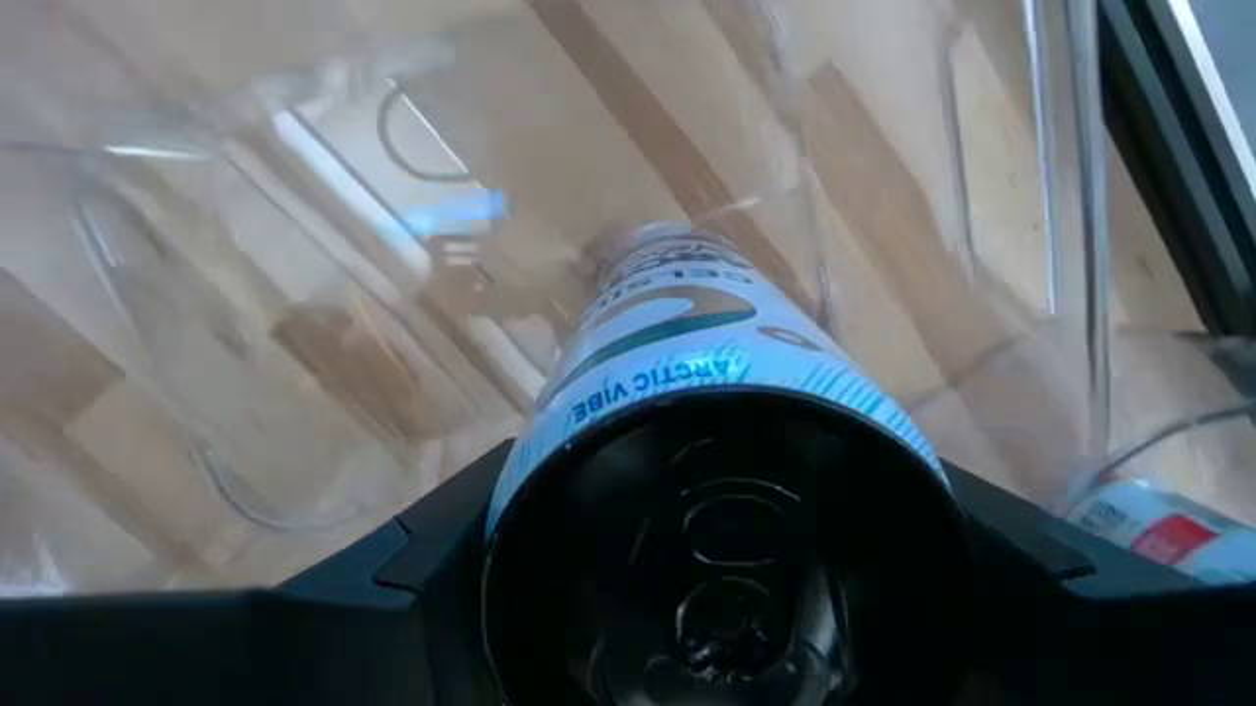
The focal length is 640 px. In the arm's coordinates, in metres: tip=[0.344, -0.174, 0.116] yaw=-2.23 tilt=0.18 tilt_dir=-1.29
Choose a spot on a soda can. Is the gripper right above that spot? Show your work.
Soda can: pixel (685, 383)
Spot straight below the gripper: (700, 460)
Gap right in the image ≈ -0.010 m
Gap up in the image ≈ 0.025 m
Image right, in the arm's axes = (cos(yaw), sin(yaw)) = (cos(-2.23), sin(-2.23)) = (-0.612, -0.790)
Image up, in the arm's axes = (-sin(yaw), cos(yaw)) = (0.790, -0.612)
Move = gap right * image right + gap up * image up = -0.010 * (-0.612, -0.790) + 0.025 * (0.790, -0.612) = (0.026, -0.007) m
New position = tip + move = (0.344, -0.174) + (0.026, -0.007) = (0.370, -0.181) m
Distance to move = sqrt(0.026^2 + (-0.007)^2) = 0.027 m
Lined up (within 0.02 m)? 0.027 >= 0.02, so no
